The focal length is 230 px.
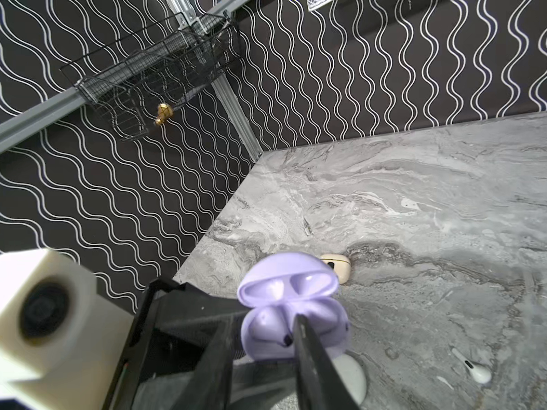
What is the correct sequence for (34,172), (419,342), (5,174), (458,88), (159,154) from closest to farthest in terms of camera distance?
(419,342) → (5,174) → (34,172) → (458,88) → (159,154)

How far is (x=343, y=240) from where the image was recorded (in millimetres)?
419

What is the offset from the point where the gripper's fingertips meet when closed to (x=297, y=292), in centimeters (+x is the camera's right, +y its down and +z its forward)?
(1.6, -1.1, 1.0)

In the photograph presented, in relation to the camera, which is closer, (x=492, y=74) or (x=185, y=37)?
(x=492, y=74)

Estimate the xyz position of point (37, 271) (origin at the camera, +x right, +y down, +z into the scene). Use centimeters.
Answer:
(-8.0, 2.1, 7.5)

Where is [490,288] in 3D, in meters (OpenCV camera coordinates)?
(0.258, 0.093, 0.286)

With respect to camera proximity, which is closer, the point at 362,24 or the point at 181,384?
the point at 181,384

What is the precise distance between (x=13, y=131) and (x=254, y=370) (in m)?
0.527

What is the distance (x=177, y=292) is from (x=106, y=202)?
47.3 centimetres

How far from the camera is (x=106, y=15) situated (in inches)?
18.91

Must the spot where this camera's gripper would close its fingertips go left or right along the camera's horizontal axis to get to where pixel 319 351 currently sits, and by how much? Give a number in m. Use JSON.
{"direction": "right", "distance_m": 0.019}

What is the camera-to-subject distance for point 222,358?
7.1cm

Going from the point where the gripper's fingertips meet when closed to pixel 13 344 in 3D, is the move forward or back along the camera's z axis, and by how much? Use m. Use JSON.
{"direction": "back", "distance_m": 0.027}

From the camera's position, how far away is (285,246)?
468mm

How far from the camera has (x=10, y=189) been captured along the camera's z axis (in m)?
0.372

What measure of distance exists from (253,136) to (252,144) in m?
0.027

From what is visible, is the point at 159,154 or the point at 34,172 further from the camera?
the point at 159,154

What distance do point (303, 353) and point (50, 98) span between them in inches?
22.22

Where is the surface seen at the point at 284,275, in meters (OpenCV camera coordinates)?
(0.004, 0.029, 0.104)

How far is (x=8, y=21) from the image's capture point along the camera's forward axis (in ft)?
1.190

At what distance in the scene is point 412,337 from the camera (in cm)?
28.5

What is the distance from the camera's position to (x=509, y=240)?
1.023 feet

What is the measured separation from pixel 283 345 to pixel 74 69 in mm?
610

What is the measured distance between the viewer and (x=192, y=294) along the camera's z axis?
0.433 feet

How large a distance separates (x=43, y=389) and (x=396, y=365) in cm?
31.5

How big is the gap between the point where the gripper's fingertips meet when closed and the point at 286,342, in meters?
0.012

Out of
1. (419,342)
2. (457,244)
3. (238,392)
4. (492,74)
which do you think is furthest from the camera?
(492,74)
